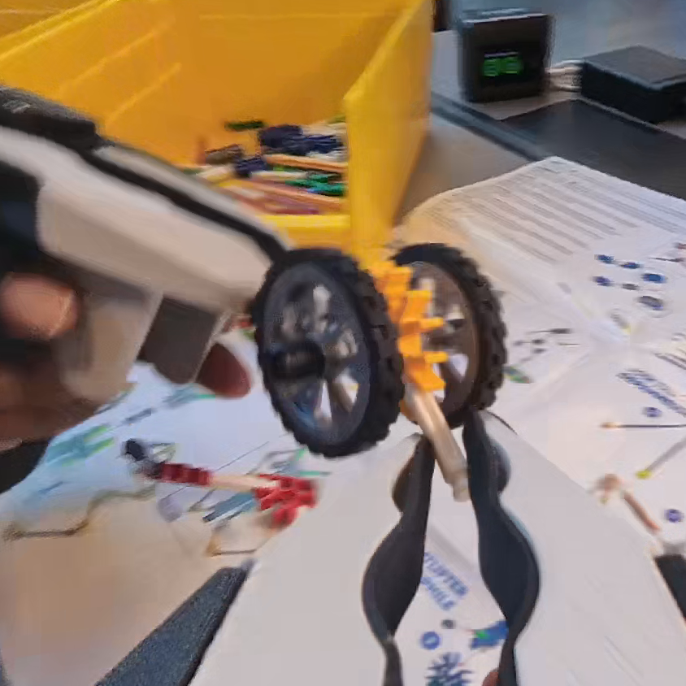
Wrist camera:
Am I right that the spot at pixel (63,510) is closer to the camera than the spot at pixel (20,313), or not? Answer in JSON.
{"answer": false}
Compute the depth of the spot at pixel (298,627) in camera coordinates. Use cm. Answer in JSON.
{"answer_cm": 7.9}
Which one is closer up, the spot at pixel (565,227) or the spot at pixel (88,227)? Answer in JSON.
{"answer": "spot at pixel (88,227)"}
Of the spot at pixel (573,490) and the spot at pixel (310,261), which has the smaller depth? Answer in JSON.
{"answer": "spot at pixel (573,490)"}
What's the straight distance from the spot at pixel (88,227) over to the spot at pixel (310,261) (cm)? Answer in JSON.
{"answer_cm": 5.5}
